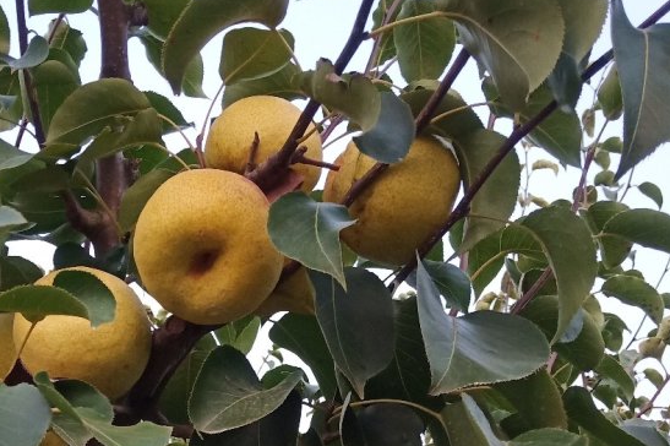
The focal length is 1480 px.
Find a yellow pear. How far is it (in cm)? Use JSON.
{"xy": [206, 245], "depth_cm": 71.7}
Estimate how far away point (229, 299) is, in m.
0.722
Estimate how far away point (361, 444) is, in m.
0.721
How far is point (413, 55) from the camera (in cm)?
85.5
